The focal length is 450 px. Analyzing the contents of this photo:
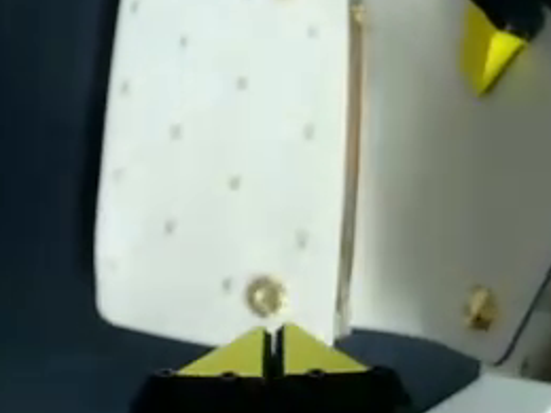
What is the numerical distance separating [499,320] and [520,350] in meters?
3.718

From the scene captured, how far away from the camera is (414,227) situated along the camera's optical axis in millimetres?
213

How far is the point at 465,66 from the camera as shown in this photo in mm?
184

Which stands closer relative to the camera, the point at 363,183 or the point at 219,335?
the point at 219,335

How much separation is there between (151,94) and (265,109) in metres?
0.064

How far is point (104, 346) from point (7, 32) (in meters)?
0.205

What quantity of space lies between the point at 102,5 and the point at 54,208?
133 millimetres

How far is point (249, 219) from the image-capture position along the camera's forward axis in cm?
20.0

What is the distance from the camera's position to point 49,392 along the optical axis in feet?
0.804

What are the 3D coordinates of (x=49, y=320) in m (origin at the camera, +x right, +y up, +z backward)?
(-0.137, -0.073, -0.246)

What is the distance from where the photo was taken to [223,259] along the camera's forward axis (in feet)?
0.668

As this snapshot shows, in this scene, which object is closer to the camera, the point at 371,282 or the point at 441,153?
the point at 441,153

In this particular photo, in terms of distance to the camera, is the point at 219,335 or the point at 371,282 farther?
the point at 371,282

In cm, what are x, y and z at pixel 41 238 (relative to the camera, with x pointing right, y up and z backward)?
(-13.8, -2.2, -24.2)

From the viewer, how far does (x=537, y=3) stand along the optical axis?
5.74 inches

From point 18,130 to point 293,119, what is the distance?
16.1 cm

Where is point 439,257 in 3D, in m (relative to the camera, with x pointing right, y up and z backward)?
(0.077, -0.025, -0.202)

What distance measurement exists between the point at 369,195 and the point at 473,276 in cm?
7.0

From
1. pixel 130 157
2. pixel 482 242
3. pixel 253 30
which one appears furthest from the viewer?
pixel 130 157

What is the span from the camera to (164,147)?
0.709 ft

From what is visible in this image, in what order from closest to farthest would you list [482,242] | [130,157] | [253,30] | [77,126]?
[482,242] < [253,30] < [130,157] < [77,126]

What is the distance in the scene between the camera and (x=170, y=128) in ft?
0.705

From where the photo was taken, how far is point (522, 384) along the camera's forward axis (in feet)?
1.907
